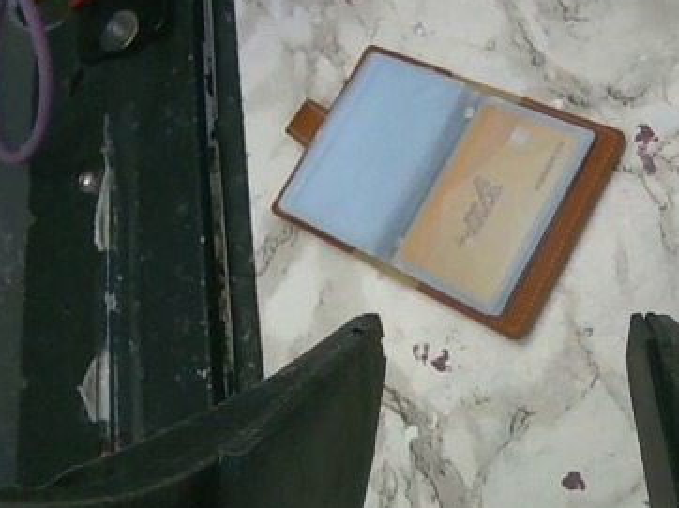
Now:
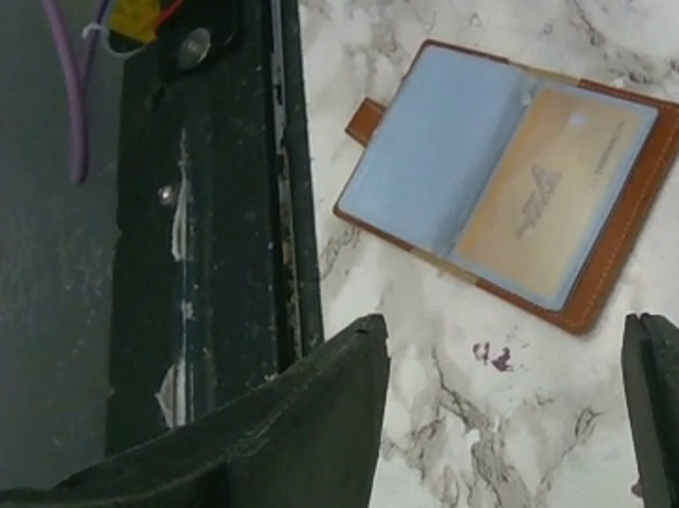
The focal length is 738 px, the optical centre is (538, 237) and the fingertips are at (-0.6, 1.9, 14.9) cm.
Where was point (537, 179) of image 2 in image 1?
[479, 190]
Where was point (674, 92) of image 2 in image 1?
[609, 117]
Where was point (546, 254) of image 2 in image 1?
[487, 262]
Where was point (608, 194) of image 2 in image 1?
[547, 208]
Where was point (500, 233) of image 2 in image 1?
[442, 240]
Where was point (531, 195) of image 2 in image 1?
[473, 206]
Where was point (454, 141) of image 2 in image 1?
[398, 149]
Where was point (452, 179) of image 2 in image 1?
[396, 185]
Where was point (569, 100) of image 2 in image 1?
[511, 117]
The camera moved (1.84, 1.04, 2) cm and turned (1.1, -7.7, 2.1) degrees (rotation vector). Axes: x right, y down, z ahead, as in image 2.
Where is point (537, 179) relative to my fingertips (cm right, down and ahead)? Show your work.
In image 1: (479, 190)
Lens distortion: small
With the camera's turn undone = (479, 190) rotated by (-1.1, 7.7, -2.1) degrees = (577, 205)
Parallax in x = 577 − 537 = 40 px
Pixels from centre = 577 − 538 = 39 px
Depth = (focal length × move right − pixels from centre × move ahead) / parallax = (738 × 1.84 − 39 × 2) / 40 = (1357.92 − 78) / 40 = 1279.92 / 40 = 32.0 cm
Right of the camera = (x − centre x) × depth / focal length = (537 − 538) × 32.0 / 738 = 0.0 cm
Down from the camera = (y − centre y) × depth / focal length = (179 − 237) × 32.0 / 738 = -2.5 cm
From the fingertips = (right, down, depth) − fingertips = (0.0, -2.5, 32.0) − (-0.6, 1.9, 14.9) = (0.6, -4.4, 17.1) cm
Between the fingers? no
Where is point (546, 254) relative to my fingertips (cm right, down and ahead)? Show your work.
In image 1: (487, 262)
Lens distortion: small
With the camera's turn undone = (487, 262) rotated by (-1.1, 7.7, -2.1) degrees = (588, 276)
Parallax in x = 588 − 546 = 42 px
Pixels from centre = 588 − 538 = 50 px
Depth = (focal length × move right − pixels from centre × move ahead) / parallax = (738 × 1.84 − 50 × 2) / 42 = (1357.92 − 100) / 42 = 1257.92 / 42 = 30.0 cm
Right of the camera = (x − centre x) × depth / focal length = (546 − 538) × 30.0 / 738 = 0.3 cm
Down from the camera = (y − centre y) × depth / focal length = (254 − 237) × 30.0 / 738 = 0.7 cm
From the fingertips = (right, down, depth) − fingertips = (0.3, 0.7, 30.0) − (-0.6, 1.9, 14.9) = (0.9, -1.2, 15.1) cm
Between the fingers? no
